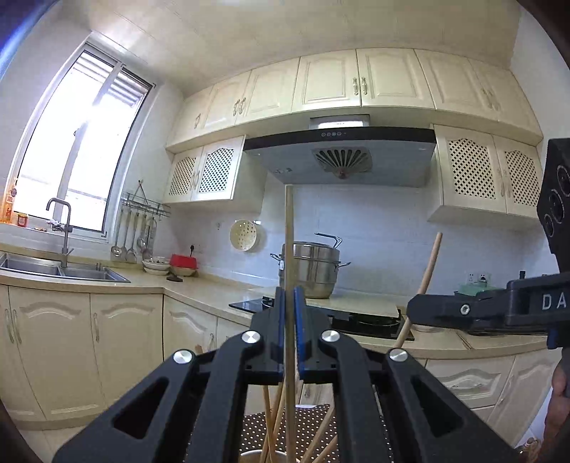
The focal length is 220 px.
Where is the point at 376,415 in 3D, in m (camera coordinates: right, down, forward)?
(0.025, 0.050, 0.042)

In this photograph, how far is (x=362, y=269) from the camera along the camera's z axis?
3.738 ft

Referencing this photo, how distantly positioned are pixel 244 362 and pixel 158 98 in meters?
1.956

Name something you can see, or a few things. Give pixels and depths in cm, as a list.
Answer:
- wooden chopstick (289, 228): 14.6 cm

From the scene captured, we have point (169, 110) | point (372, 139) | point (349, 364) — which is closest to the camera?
point (349, 364)

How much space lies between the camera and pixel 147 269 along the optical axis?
124.6cm

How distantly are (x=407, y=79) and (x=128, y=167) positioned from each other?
1.764 m

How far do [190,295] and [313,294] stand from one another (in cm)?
58.0

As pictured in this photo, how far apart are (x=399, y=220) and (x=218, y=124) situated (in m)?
1.231

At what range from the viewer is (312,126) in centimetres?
100.1

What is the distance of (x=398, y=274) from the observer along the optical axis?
1049mm

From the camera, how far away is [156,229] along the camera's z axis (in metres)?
1.418

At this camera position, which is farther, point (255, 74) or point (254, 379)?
point (255, 74)

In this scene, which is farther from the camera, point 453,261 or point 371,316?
point 453,261

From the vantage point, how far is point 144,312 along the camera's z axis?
0.850 m

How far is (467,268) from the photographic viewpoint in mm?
880

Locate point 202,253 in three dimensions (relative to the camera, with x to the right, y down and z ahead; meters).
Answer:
(-0.643, 0.126, 1.585)

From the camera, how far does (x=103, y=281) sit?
714 mm
